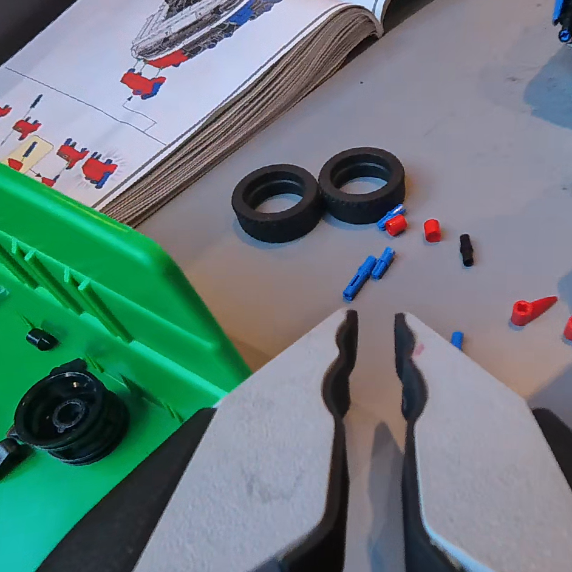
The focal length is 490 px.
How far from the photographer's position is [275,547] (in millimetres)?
66

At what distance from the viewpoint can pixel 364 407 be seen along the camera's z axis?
0.597 ft

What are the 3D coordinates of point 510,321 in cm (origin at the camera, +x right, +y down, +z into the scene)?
(9.4, 1.5, 19.1)

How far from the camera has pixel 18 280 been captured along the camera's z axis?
0.191 meters

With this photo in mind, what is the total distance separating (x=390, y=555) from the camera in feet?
0.477

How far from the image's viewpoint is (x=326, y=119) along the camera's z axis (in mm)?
309

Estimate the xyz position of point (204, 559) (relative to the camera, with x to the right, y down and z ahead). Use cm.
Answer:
(-1.1, 3.8, 6.6)

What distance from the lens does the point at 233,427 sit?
0.091 m

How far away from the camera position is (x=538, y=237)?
216mm

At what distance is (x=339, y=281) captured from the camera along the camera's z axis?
8.91 inches

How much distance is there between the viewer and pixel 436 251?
0.736ft

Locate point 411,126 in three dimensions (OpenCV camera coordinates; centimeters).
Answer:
(7.5, -8.9, 28.8)
